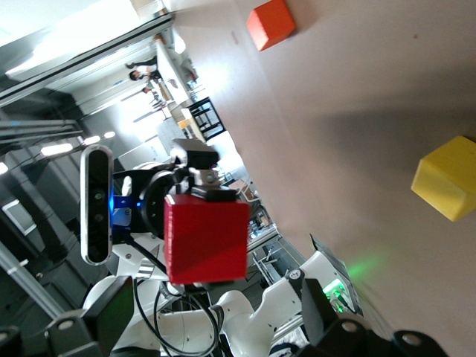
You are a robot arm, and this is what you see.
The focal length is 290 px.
The horizontal direction the yellow cube at <445, 178> must move in the image to reach the orange block at <270, 24> is left.
Since the yellow cube at <445, 178> won't move, the red block at <205, 232> must go to the right in the image to meet it.
the on-screen vertical direction for getting the red block at <205, 232> to the orange block at <270, 24> is up
Looking at the image, the red block at <205, 232> is positioned relative to the yellow cube at <445, 178> in this vertical direction: down.
the depth move for the orange block at <270, 24> to reach the red block at <205, 232>, relative to the camera, is closer
